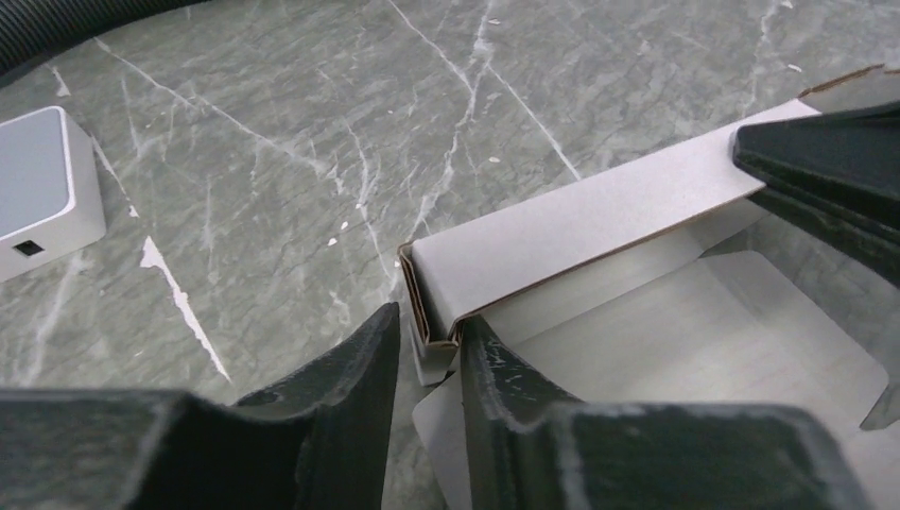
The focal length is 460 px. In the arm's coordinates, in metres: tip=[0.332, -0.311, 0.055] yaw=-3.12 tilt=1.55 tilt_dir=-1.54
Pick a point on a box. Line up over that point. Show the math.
Box: pixel (51, 206)
Where the gripper would land: (441, 363)
Offset right in the picture: about -0.188 m
Offset up in the picture: about 0.074 m
Picture right, in the arm's axes = (cos(yaw), sin(yaw)) = (cos(-3.12), sin(-3.12)) = (-1.000, -0.022)
Picture up, in the arm's axes = (-sin(yaw), cos(yaw)) = (0.022, -1.000)
Move = offset right * picture right + offset up * picture up = -0.188 * (-1.000, -0.022) + 0.074 * (0.022, -1.000) = (0.190, -0.070) m
Goal = tip + move = (0.332, -0.311) + (0.190, -0.070) = (0.522, -0.381) m
Distance to move = sqrt(0.190^2 + (-0.070)^2) = 0.202 m
Lined up before moving (within 0.02 m)? 0.202 >= 0.02, so no
